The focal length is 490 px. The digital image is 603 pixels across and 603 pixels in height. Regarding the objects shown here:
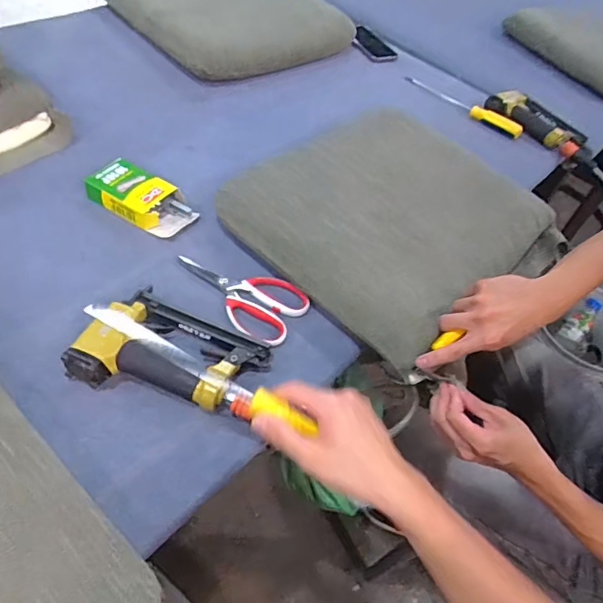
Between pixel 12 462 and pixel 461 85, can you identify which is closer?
pixel 12 462

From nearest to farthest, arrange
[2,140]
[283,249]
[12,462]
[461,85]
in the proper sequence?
[12,462] < [283,249] < [2,140] < [461,85]

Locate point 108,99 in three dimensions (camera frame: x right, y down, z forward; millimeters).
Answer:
(-352, -369, 898)

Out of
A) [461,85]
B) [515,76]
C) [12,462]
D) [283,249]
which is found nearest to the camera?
[12,462]

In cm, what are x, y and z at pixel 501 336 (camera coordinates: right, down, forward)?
(22.9, 4.0, 56.3)

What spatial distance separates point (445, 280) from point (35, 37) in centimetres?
94.1

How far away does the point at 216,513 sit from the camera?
3.846 feet

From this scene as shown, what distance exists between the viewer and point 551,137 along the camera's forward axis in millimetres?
1074

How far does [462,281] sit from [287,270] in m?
0.24

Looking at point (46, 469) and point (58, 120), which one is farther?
point (58, 120)

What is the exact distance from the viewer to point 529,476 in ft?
1.87

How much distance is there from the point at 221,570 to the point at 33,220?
867mm

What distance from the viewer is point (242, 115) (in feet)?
3.04

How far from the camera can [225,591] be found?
43.29 inches

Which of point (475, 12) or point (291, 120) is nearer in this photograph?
point (291, 120)

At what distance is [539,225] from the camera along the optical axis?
80.0 centimetres

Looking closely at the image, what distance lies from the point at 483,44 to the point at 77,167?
56.28 inches

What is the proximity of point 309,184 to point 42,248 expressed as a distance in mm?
377

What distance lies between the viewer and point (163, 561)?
43.21 inches

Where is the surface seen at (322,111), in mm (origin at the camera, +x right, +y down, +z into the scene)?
(40, -367, 952)

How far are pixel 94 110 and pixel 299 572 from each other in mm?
1068

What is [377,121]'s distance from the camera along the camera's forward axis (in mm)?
903

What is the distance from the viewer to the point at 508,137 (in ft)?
3.53
